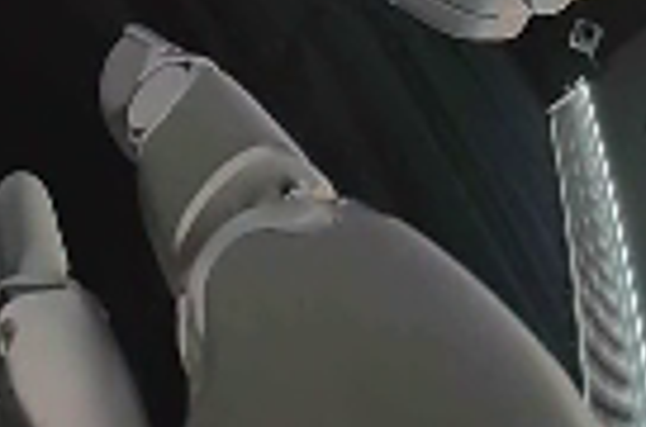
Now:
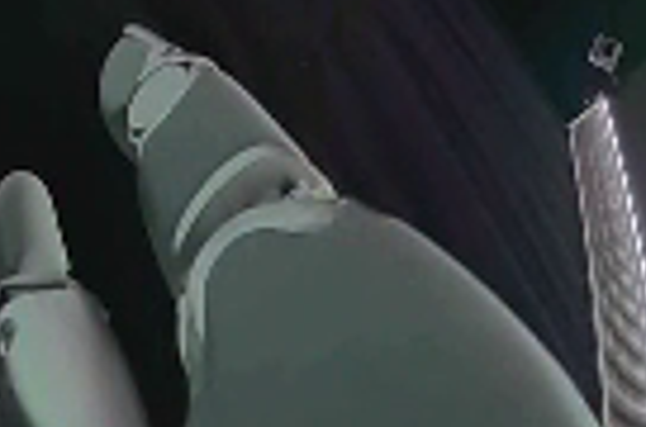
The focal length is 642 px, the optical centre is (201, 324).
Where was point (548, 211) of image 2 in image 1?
[528, 197]
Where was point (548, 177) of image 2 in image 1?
[530, 165]
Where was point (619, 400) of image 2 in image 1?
[601, 390]
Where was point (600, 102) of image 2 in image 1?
[581, 86]
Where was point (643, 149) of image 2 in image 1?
[624, 135]
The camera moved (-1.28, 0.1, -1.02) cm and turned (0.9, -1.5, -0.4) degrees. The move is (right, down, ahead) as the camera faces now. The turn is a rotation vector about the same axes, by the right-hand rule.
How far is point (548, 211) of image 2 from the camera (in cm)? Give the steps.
In image 1: (528, 197)
Lens distortion: too large to triangulate
Depth ≈ 188.0 cm
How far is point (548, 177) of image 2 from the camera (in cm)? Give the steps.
In image 1: (530, 165)
Lens distortion: too large to triangulate
Depth ≈ 205.0 cm
